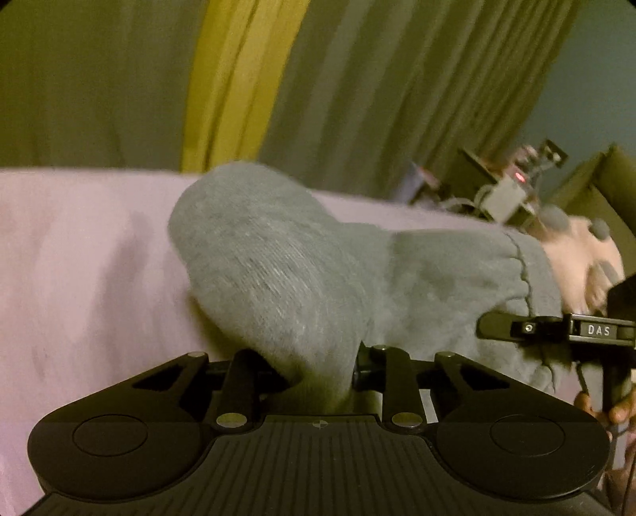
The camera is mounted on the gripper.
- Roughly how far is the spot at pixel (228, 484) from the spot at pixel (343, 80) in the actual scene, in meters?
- about 1.187 meters
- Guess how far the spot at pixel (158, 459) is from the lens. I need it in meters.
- about 0.043 meters
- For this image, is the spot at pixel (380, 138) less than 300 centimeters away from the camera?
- yes
